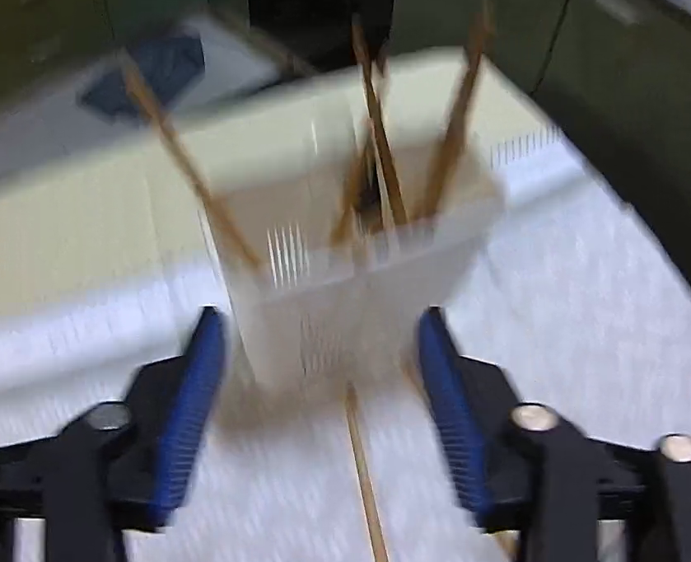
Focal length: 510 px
1. Is the white slotted holder at (x=366, y=283) less than 20 inches away from where the picture was taken?
a: No
b: Yes
b
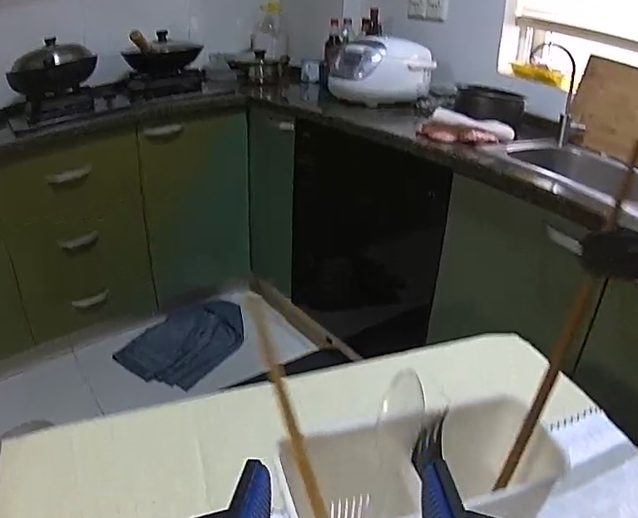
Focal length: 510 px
2. Is the fork at (x=430, y=438) less than 6 inches away from where the picture was taken?
a: No
b: Yes
a
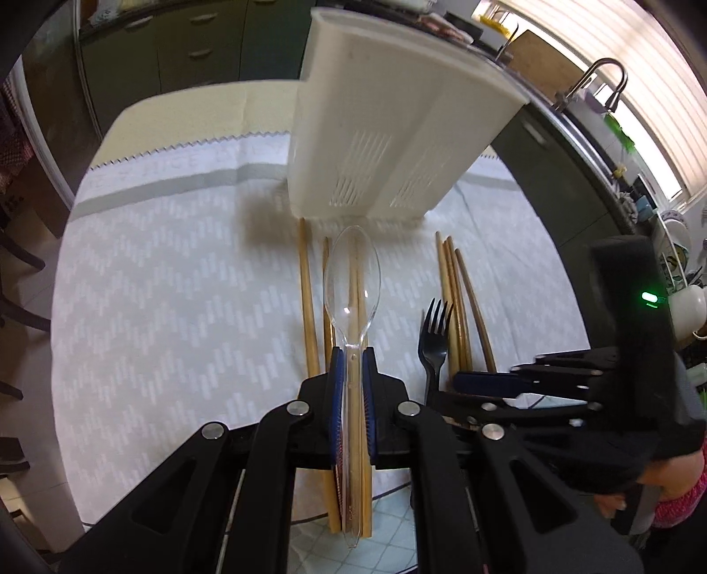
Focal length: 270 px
3. Is the white slotted utensil holder at (x=389, y=146) less than 9.9 inches away from where the picture was taken?
a: No
b: Yes
b
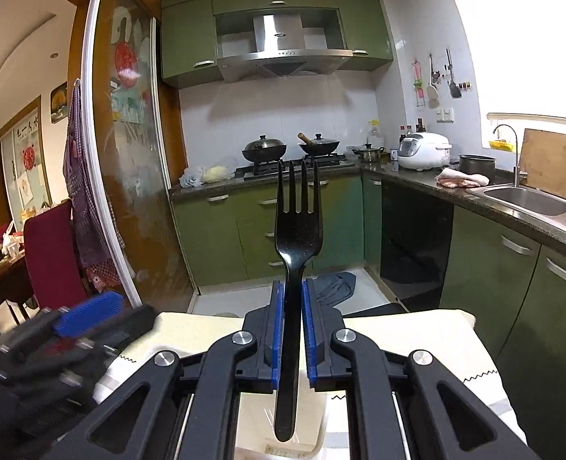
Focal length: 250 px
4. Is the spot at (x=185, y=393) less than 4 inches away from where the picture was taken?
a: Yes
b: No
a
